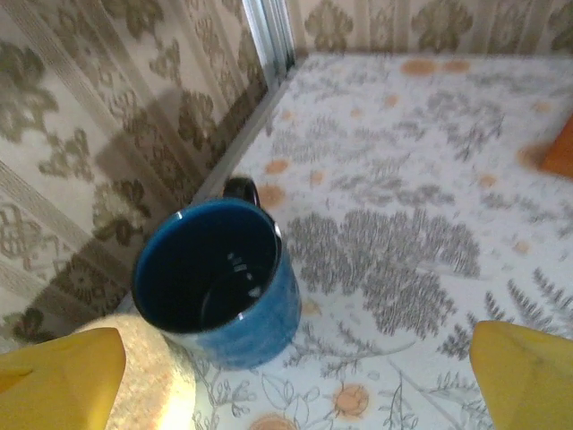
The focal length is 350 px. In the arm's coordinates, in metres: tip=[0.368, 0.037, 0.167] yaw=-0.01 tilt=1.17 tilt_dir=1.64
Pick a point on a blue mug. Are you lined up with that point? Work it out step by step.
Blue mug: pixel (219, 282)
Where the gripper would land, going straight down: below the image
Error right in the image ~ -0.085 m
Error up in the image ~ 0.103 m
Image right, in the arm's axes = (cos(yaw), sin(yaw)) = (cos(-0.01), sin(-0.01)) = (1.000, -0.010)
Image up, in the arm's axes = (-sin(yaw), cos(yaw)) = (0.010, 1.000)
Move = error right * image right + error up * image up = -0.085 * (1.000, -0.010) + 0.103 * (0.010, 1.000) = (-0.084, 0.104) m
Target = tip + move = (0.368, 0.037) + (-0.084, 0.104) = (0.284, 0.141) m
Distance to move = sqrt((-0.084)**2 + 0.104**2) = 0.134 m
Lined up (within 0.02 m)? 0.134 >= 0.02, so no
